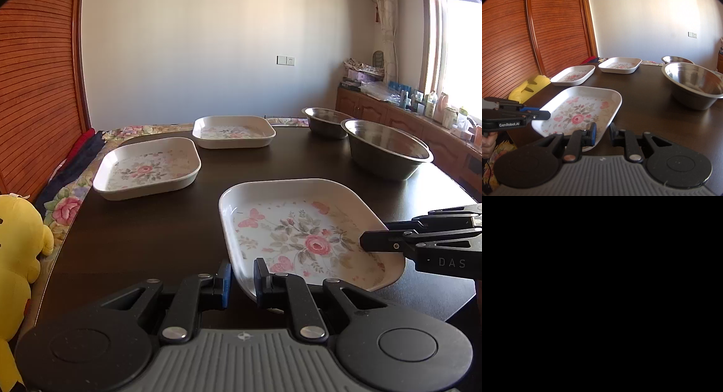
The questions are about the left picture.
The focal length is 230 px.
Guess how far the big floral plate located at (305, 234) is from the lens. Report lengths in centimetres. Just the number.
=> 19.7
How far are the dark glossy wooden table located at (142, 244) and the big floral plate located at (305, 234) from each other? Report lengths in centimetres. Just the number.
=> 14.7
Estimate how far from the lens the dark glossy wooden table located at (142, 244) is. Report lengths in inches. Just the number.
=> 7.9
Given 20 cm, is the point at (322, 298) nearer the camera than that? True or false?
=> true
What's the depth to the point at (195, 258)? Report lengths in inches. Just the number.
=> 7.4
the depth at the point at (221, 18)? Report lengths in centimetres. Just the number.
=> 152.9
